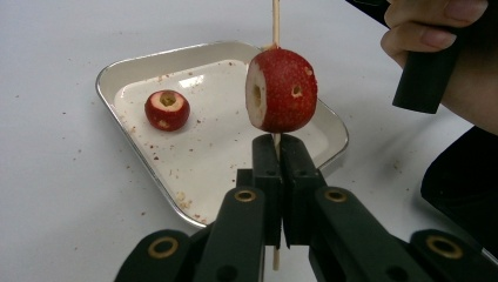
Q: Exceeds 1.9 inches in width: the red cored fruit located at 167,103?
A: No.
Q: How far away from the viewer does the metal tray located at 193,156 sit? Give it in inches.
A: 6.7
Q: Say the depth of the red cored fruit located at 167,103. Give it in inches.
A: 6.9
